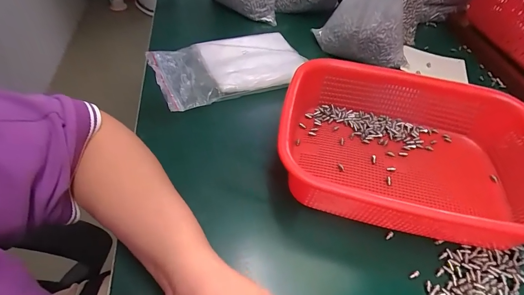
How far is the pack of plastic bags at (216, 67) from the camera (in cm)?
47.9
